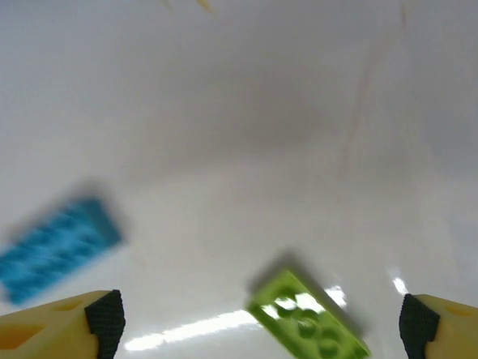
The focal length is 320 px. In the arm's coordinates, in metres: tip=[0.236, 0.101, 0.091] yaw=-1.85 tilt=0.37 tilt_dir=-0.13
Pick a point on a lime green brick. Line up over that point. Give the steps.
Lime green brick: at (308, 328)
Going straight down, the gripper lands at: (269, 241)
Offset right in the picture: about 0.021 m
Offset up in the picture: about -0.044 m
Picture right, in the arm's axes = (cos(yaw), sin(yaw)) = (cos(-1.85), sin(-1.85)) = (-0.276, -0.961)
Picture up, in the arm's axes = (-sin(yaw), cos(yaw)) = (0.961, -0.276)
Move = offset right * picture right + offset up * picture up = 0.021 * (-0.276, -0.961) + (-0.044) * (0.961, -0.276) = (-0.048, -0.008) m
Goal = tip + move = (0.236, 0.101) + (-0.048, -0.008) = (0.188, 0.093) m
Distance to move = sqrt((-0.048)^2 + (-0.008)^2) = 0.049 m
Lined up already (within 0.02 m)? 0.049 >= 0.02, so no
